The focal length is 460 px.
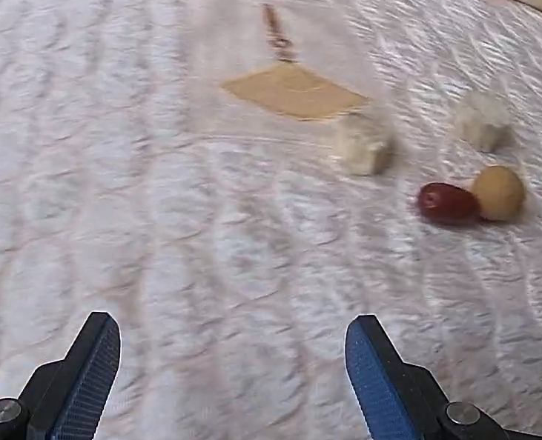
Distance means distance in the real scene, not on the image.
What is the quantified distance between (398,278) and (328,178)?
55mm

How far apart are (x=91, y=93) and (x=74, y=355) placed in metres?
0.16

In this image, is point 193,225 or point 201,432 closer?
point 201,432

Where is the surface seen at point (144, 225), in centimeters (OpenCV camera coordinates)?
(-5.0, 0.2, 17.7)

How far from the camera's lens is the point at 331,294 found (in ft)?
0.57

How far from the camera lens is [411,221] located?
20.0cm

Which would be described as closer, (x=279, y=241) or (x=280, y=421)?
(x=280, y=421)

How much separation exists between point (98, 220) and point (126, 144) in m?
0.04

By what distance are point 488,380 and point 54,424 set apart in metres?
0.16

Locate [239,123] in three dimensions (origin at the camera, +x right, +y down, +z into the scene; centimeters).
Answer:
(-1.5, -4.6, 21.4)

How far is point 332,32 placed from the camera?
26.8cm

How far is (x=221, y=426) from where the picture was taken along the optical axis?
142 millimetres

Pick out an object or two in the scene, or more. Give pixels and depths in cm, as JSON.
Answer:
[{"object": "pink quilted bedcover", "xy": [104, 87], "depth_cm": 21.5}]

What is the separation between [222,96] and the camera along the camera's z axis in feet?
0.73

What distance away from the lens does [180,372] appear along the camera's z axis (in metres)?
0.15

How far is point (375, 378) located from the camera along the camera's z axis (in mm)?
98

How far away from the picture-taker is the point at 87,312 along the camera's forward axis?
0.506ft

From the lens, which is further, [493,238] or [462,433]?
[493,238]
